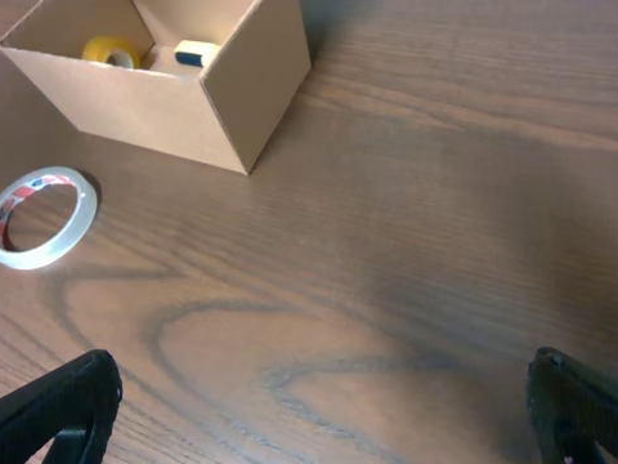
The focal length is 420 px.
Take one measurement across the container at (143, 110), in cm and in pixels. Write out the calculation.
Actual size ≈ 21.4 cm
Edges: (39, 87), (296, 87)
Size in pixels = 296 − 39 = 257 px
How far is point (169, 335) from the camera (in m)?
0.284
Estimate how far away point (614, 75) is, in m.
0.335
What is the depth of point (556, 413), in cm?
8.4
